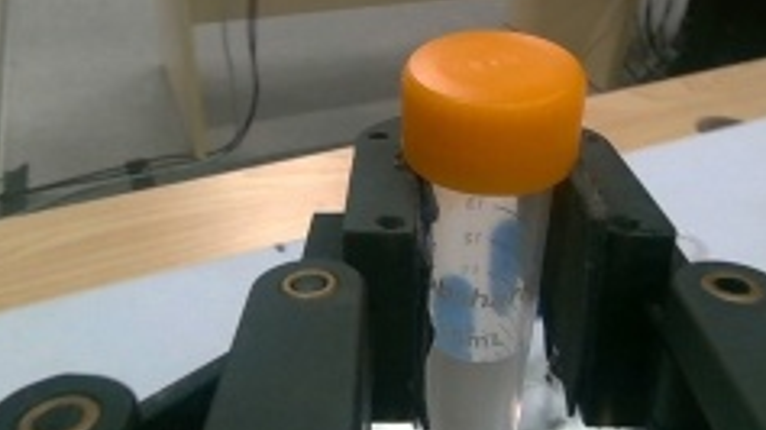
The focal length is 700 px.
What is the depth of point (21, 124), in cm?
176.6
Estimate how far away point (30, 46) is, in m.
2.169
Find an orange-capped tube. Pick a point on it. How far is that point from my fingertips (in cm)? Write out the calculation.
Where the fingertips would meet: pixel (463, 214), depth ≈ 11.4 cm
Orange-capped tube: pixel (492, 95), depth ≈ 8.3 cm
Forward = object depth − fingertip depth = 8.3 − 11.4 = -3.1 cm
Right of the fingertips ≈ 0.1 cm
Down from the fingertips ≈ -1.6 cm
Total distance = √(forward² + right² + down²) = √((-3.1)² + 0.1² + (-1.6)²) = 3.5 cm
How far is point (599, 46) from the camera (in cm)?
201.1
